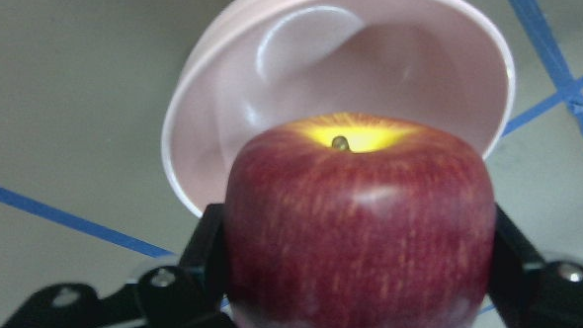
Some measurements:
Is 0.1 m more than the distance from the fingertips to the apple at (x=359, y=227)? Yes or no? Yes.
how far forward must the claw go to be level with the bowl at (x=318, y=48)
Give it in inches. Approximately 2 in.
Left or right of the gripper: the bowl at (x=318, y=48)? Left.
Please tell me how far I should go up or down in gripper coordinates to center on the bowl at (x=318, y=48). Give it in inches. Up 2 in.
